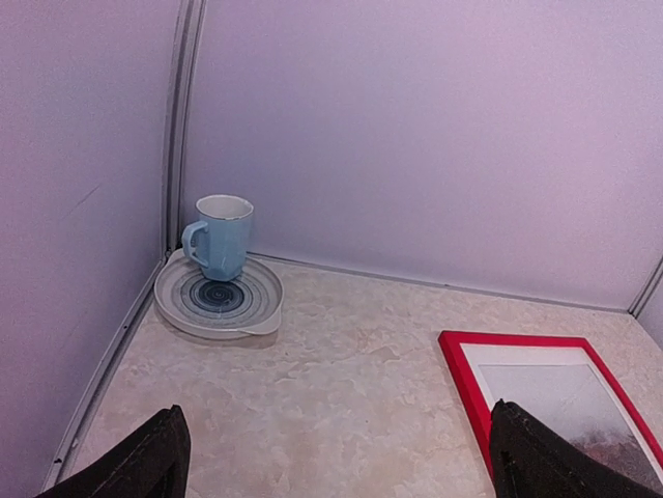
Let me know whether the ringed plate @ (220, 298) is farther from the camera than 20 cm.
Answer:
yes
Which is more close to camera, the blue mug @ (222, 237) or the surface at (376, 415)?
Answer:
The surface at (376, 415) is closest.
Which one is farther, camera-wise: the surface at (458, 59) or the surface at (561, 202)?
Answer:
The surface at (561, 202) is the more distant one.
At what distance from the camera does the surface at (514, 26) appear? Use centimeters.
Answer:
The surface at (514, 26) sits about 47.4 cm away.
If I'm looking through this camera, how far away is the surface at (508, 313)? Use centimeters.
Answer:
That's 64.2 cm.
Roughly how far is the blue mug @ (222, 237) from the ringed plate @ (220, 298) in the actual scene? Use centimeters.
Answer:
About 8.8 cm.
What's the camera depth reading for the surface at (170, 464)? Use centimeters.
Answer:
The camera is 8.2 cm from the surface at (170, 464).
